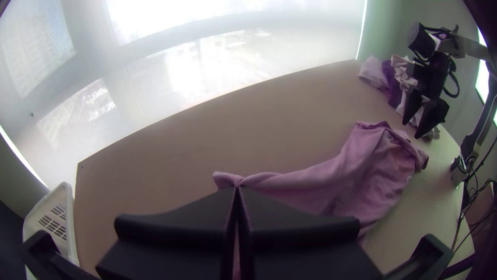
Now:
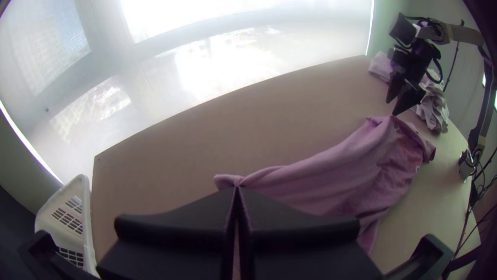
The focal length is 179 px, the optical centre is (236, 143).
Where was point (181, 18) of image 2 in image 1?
[171, 19]
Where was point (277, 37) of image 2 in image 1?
[267, 40]
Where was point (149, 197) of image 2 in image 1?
[136, 206]
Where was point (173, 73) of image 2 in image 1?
[160, 76]
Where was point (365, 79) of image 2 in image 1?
[355, 85]
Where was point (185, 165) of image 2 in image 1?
[171, 173]
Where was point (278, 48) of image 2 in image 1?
[268, 51]
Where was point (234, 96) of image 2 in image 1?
[223, 101]
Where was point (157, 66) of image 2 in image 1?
[144, 68]
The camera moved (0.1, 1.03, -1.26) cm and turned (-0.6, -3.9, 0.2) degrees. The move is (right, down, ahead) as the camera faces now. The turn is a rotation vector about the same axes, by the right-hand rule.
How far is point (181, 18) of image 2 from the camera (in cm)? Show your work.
Same point in image 1: (171, 19)
Lens distortion: too large to triangulate
Depth ≈ 41.6 cm
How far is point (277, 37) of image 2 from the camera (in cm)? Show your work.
Same point in image 1: (267, 40)
Lens distortion: too large to triangulate
Depth ≈ 58.3 cm
